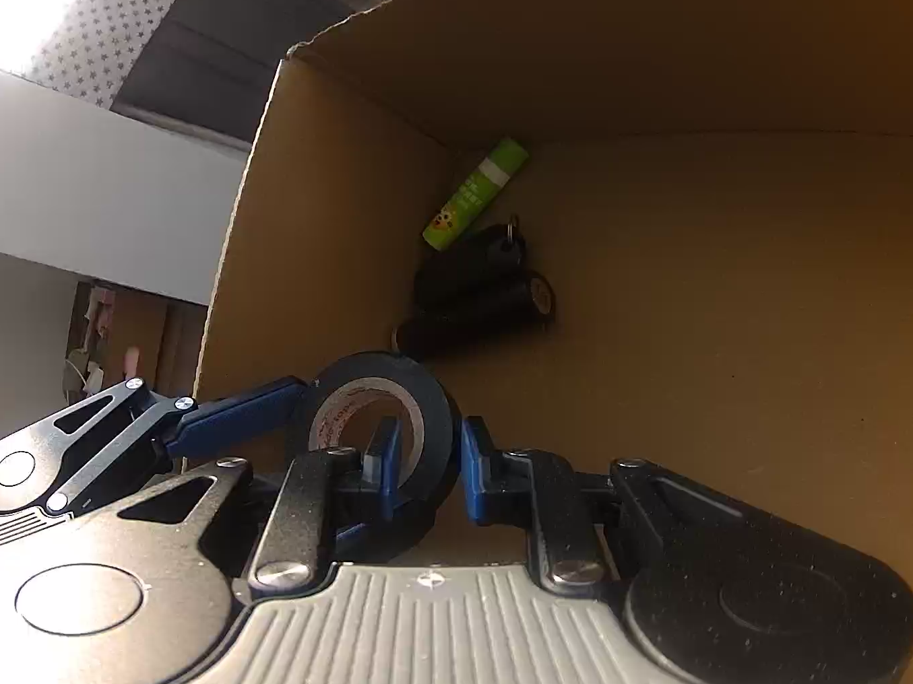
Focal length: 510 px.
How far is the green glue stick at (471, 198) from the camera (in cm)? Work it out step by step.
Actual size ≈ 6.6 cm
Edges: (429, 246), (519, 144)
Size in the image = √((519 − 429)² + (246 − 144)²) = 136 px
Distance from the camera = focal length × actual size ÷ size in the image = 510 × 6.6 ÷ 136 = 24.8 cm
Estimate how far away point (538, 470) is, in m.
0.091
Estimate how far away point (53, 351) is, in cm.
106.7
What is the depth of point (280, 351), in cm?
19.9
